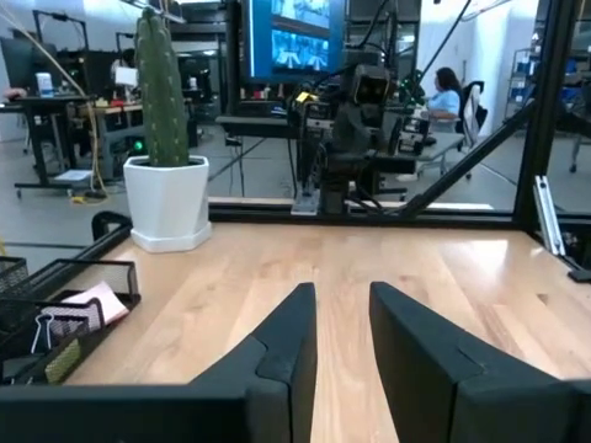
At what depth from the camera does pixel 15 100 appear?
12.078ft

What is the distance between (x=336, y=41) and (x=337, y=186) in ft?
3.91

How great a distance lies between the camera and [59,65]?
376.1cm

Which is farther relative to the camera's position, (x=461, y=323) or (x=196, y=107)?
(x=196, y=107)

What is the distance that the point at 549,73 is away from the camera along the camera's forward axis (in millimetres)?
649

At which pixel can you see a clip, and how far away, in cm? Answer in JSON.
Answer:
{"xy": [44, 324], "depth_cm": 39.9}

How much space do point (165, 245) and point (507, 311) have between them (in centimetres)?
50.0

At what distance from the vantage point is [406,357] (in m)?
0.08

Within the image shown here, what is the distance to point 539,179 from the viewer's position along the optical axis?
2.288 feet

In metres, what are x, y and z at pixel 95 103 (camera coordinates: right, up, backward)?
(-2.179, 1.281, -4.376)

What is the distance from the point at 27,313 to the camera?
401 millimetres

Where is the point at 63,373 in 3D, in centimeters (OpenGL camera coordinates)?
(-21.4, -14.0, -36.8)

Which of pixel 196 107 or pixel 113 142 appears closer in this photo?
pixel 113 142

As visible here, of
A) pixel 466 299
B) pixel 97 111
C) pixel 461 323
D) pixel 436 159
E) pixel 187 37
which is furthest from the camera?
pixel 187 37

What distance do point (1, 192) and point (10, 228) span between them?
121.3 centimetres

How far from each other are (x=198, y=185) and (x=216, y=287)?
0.18 meters

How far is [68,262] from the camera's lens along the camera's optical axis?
502 mm

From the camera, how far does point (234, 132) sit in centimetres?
144.4
